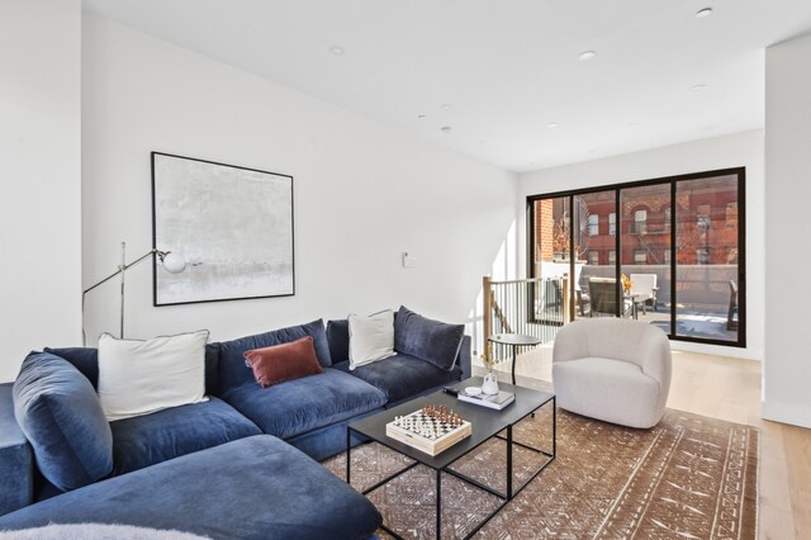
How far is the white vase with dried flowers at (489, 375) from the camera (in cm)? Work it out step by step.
Endpoints: (488, 342), (497, 394)
Real size ≈ 32.4 cm
Size in pixels = √((497 − 488)² + (394 − 342)²) = 53 px
Focal length ≈ 400 px
Depth = focal length × real size ÷ size in pixels = 400 × 32.4 ÷ 53 = 244.5 cm
